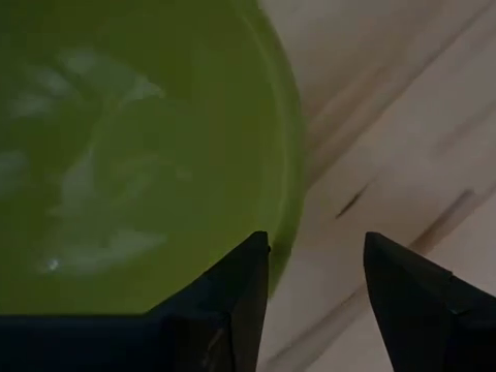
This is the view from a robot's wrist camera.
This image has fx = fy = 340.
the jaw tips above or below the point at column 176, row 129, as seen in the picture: below
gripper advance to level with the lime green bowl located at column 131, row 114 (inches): 3.2
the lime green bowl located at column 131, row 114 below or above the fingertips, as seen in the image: above
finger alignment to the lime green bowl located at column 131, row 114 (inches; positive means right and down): -3.8, -1.3
